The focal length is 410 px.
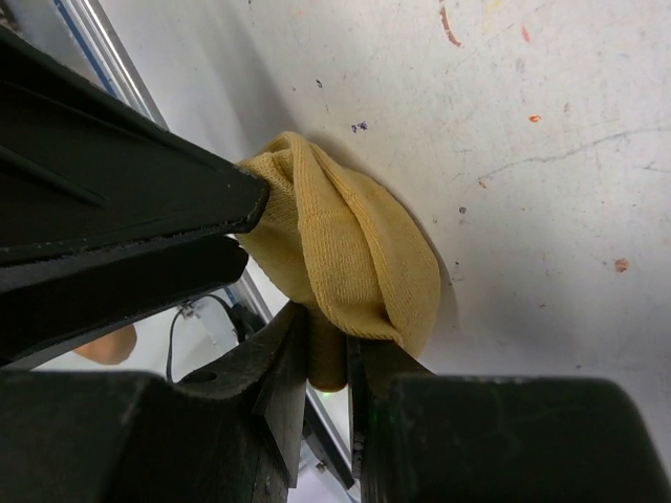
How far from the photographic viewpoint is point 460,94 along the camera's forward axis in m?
0.074

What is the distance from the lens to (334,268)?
0.329 feet

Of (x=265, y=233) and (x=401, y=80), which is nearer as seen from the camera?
(x=401, y=80)

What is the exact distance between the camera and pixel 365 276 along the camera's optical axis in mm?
103

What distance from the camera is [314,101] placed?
0.111 metres

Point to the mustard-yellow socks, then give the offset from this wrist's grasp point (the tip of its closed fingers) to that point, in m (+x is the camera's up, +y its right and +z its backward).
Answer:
(356, 246), offset (0.019, 0.009, 0.047)

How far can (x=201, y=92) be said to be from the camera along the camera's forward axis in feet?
0.564

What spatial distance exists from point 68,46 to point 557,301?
0.366 m

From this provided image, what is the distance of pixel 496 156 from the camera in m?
0.075

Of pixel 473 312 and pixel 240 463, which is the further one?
pixel 473 312

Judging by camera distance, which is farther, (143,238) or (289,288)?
(289,288)

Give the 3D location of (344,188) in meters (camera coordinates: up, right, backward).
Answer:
(0.015, 0.000, -0.104)

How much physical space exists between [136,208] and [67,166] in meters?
0.017

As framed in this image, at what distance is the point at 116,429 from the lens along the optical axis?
1.23 inches

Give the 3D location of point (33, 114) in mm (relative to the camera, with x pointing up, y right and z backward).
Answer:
(30, -68, -90)

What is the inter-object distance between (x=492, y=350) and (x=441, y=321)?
0.055 feet

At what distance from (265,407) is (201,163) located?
2.48 inches

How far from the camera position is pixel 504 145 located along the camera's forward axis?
7.2 cm
